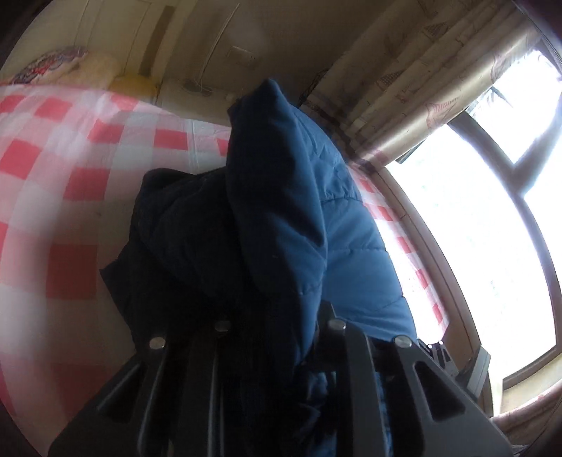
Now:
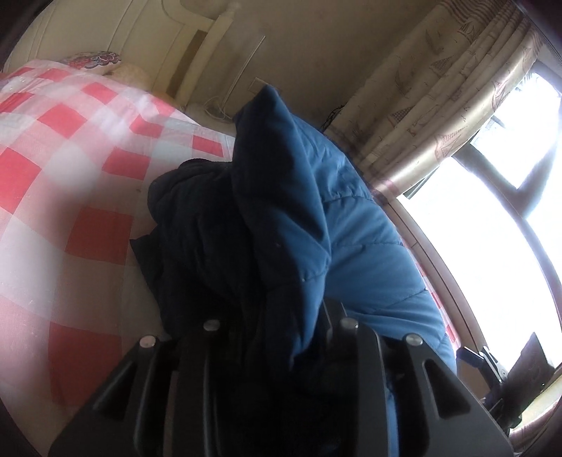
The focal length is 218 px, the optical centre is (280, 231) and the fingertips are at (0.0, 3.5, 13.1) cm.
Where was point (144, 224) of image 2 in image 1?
[108, 251]
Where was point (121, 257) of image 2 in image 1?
[91, 290]
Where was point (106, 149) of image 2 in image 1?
[65, 174]
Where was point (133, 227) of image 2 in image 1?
[98, 257]
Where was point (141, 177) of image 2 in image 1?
[101, 197]
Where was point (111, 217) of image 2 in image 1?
[76, 250]
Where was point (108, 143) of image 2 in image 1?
[66, 166]
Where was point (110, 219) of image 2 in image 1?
[75, 253]
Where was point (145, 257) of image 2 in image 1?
[116, 285]
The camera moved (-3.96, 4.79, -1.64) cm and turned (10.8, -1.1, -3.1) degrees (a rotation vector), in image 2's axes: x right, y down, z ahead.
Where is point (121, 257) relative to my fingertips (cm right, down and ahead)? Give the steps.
Match in image 1: (91, 290)
Lens distortion: too large to triangulate
Depth ≈ 14.1 cm
Right of the camera ≈ -12.8 cm
Down from the camera ≈ 2.1 cm
From the fingertips = (right, down, depth) - fingertips = (-12.8, 2.1, 14.1) - (0.0, 3.5, 13.1) = (-12.8, -1.4, 1.0) cm
Between the fingers? no
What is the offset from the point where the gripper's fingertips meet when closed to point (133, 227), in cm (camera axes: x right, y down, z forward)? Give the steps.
Match in image 1: (98, 257)
Lens distortion: too large to triangulate
Depth ≈ 16.6 cm
Right of the camera ≈ -13.3 cm
Down from the camera ≈ -0.3 cm
From the fingertips = (right, down, depth) - fingertips = (-13.3, -0.3, 16.6) - (0.0, 3.5, 13.1) = (-13.3, -3.8, 3.5) cm
Between the fingers? no
